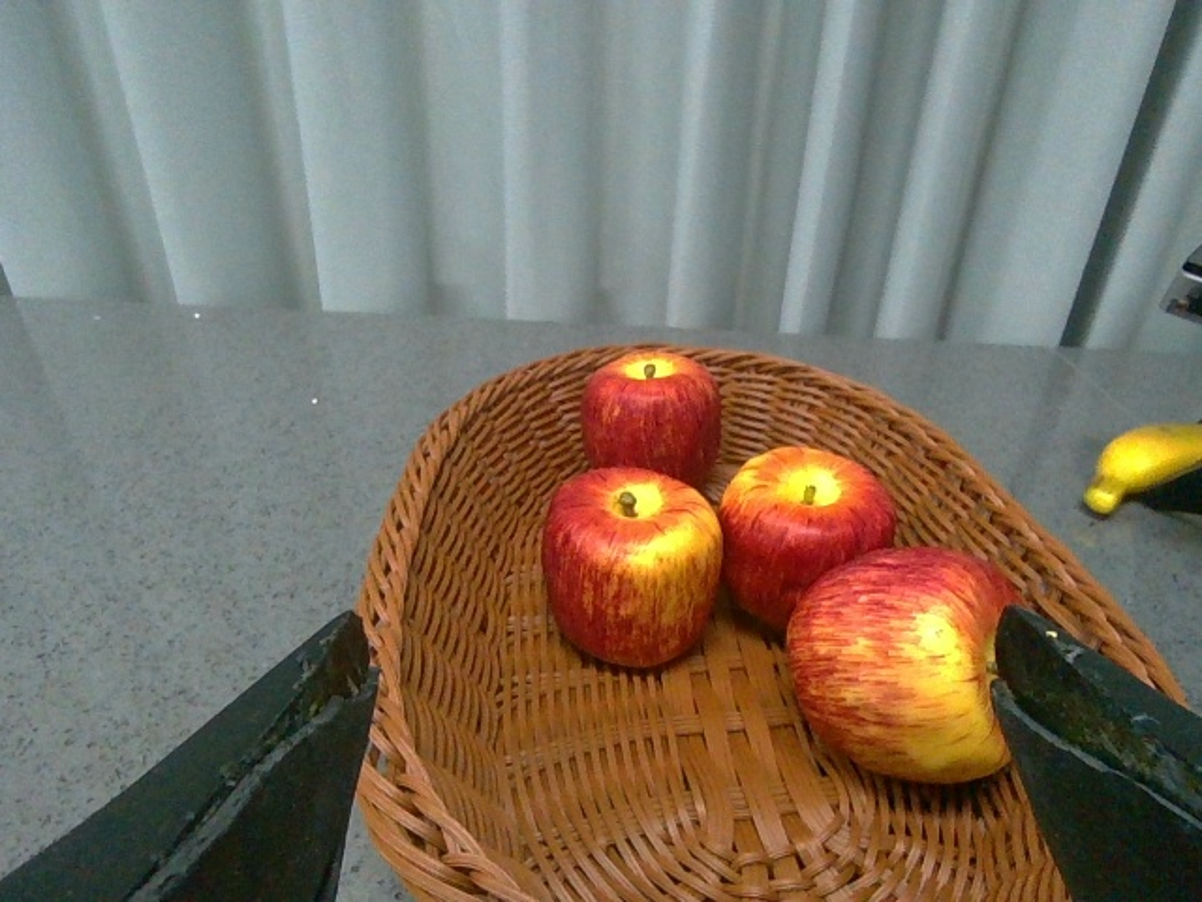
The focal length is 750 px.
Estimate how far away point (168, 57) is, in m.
0.581
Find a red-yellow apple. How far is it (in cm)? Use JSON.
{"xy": [891, 634], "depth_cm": 21.6}
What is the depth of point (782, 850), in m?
0.222
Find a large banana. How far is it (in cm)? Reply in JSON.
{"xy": [1150, 455], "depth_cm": 42.0}
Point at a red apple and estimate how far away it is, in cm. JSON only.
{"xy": [631, 536], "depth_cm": 26.4}
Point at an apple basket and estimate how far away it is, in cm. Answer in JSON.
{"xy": [536, 771], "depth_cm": 24.7}
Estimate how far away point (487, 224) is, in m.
0.650
